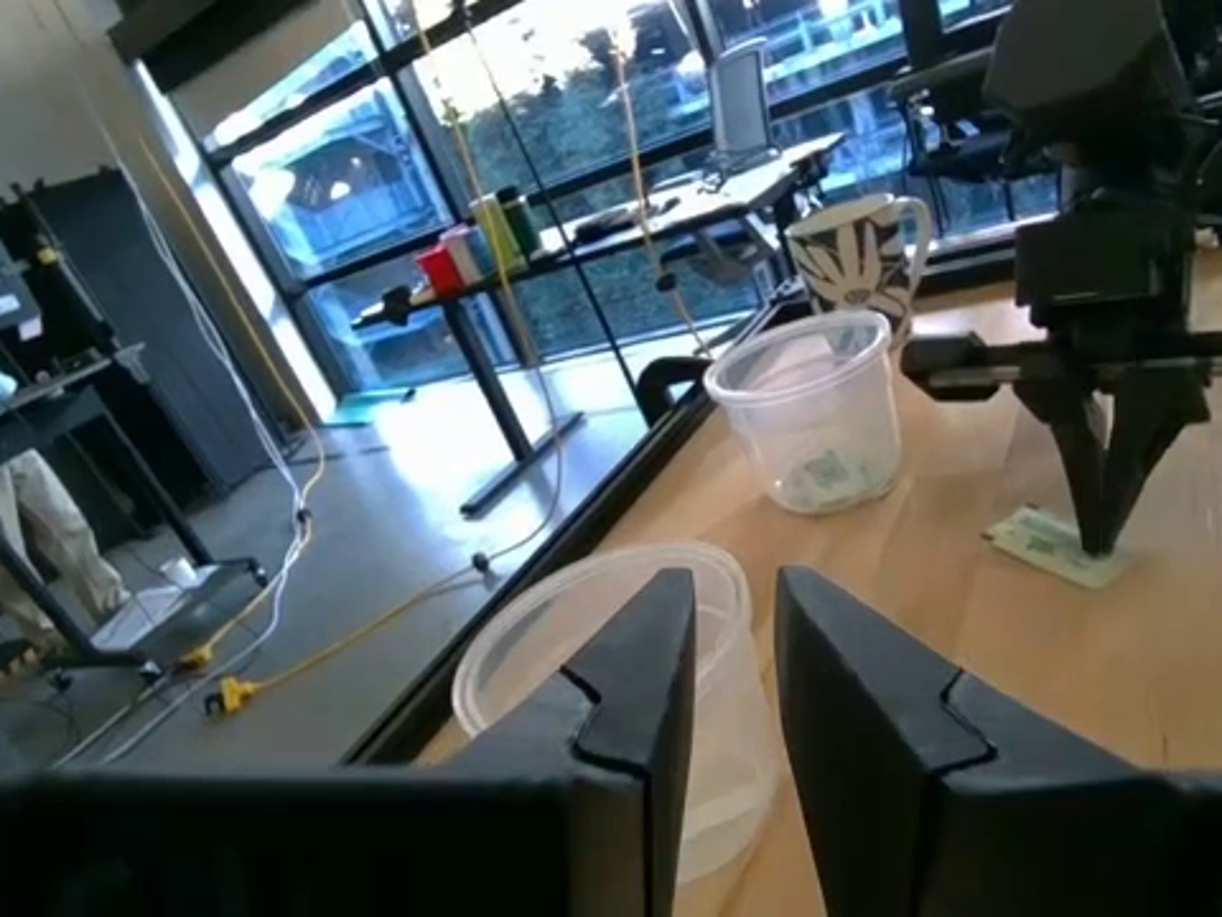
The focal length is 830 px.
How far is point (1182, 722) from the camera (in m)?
0.26
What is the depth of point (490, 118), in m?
3.73
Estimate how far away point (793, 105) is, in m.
3.26
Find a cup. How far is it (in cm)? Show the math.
Pixel: (861, 268)
Opposite edges: (787, 235), (921, 274)
Size in pixels = √((921 - 787)² + (274 - 235)²) = 140 px
Physical size ≈ 10.9 cm
Depth = focal length · physical size / size in pixels = 830 · 10.9 / 140 = 64.6 cm
